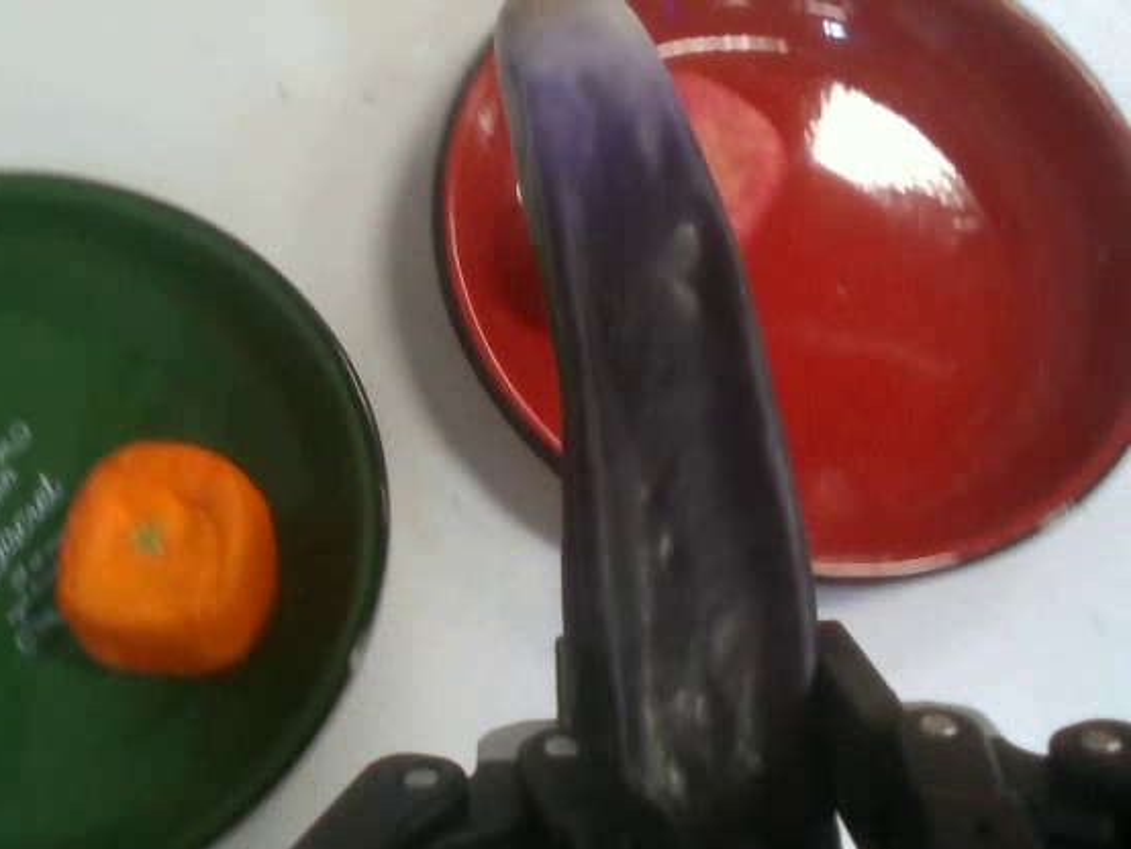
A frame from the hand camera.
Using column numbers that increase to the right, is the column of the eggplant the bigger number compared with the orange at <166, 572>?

yes

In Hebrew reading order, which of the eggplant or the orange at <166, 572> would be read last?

the orange

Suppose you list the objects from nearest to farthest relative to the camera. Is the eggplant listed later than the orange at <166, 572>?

no

